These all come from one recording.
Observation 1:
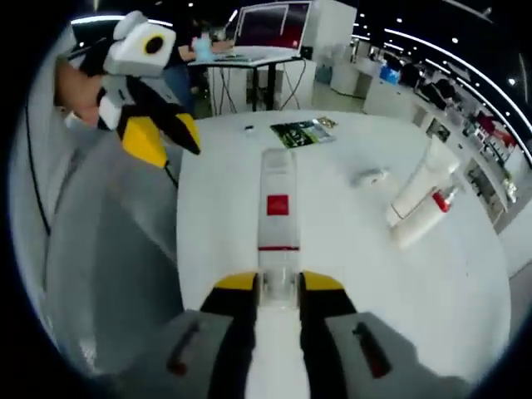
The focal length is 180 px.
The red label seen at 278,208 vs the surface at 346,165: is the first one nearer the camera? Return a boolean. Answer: True
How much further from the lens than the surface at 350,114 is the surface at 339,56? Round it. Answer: About 2.10 m
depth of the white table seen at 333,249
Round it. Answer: About 0.26 m
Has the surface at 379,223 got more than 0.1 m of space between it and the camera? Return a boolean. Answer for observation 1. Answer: True
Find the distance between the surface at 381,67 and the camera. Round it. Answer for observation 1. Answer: About 1.94 m
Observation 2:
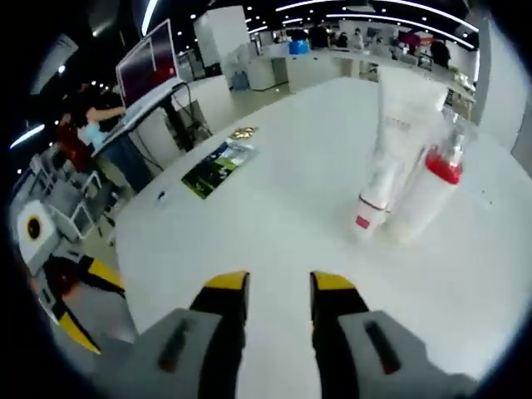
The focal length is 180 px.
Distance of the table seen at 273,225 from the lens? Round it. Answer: About 0.23 m
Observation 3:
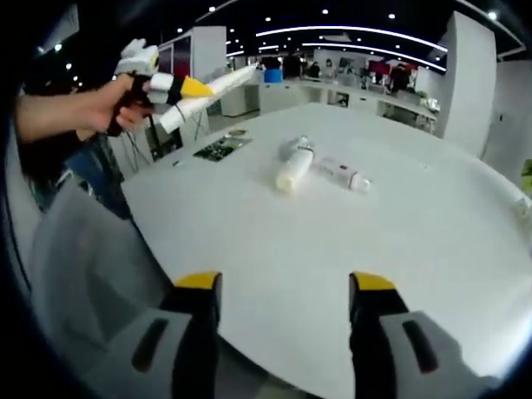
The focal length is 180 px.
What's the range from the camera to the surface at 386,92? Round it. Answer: About 2.69 m
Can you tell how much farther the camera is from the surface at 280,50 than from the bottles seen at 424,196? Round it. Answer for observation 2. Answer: About 2.22 m
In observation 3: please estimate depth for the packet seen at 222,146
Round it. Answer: About 0.53 m
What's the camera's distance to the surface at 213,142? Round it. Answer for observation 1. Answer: About 0.40 m
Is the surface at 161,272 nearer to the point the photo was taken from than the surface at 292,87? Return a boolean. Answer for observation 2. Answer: True
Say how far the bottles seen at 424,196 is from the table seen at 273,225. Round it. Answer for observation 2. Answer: About 0.19 m
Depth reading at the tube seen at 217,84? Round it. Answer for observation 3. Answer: About 0.24 m
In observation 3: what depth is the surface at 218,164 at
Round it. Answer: About 0.44 m
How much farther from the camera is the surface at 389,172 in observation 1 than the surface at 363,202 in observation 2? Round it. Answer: 0.24 m
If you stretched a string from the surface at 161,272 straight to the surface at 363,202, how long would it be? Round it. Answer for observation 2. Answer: About 0.29 m
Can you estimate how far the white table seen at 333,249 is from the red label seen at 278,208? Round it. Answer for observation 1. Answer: About 0.18 m
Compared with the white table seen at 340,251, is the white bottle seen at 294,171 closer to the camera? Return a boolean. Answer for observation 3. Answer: False
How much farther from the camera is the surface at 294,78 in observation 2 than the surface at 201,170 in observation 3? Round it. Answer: 2.01 m
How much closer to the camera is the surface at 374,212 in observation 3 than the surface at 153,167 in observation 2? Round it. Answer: 1.09 m
